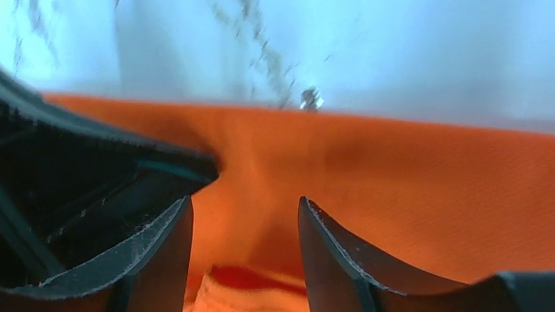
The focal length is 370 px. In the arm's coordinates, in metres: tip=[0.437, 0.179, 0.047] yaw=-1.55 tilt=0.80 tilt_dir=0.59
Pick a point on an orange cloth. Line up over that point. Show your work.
Orange cloth: at (458, 200)
Spot straight below the gripper: (273, 190)
Gap right in the image: about 0.074 m
Gap up in the image: about 0.006 m (measured parallel to the ground, though from here the point appears below the landing spot)
Image right, in the arm's axes = (cos(yaw), sin(yaw)) = (cos(-1.55), sin(-1.55)) = (0.021, -1.000)
Image up, in the arm's axes = (-sin(yaw), cos(yaw)) = (1.000, 0.021)
Move = gap right * image right + gap up * image up = 0.074 * (0.021, -1.000) + 0.006 * (1.000, 0.021) = (0.008, -0.074) m
New position = tip + move = (0.437, 0.179) + (0.008, -0.074) = (0.445, 0.105) m
Length of the move = sqrt(0.008^2 + (-0.074)^2) = 0.074 m
Lined up before moving (within 0.02 m)? 0.074 >= 0.02, so no
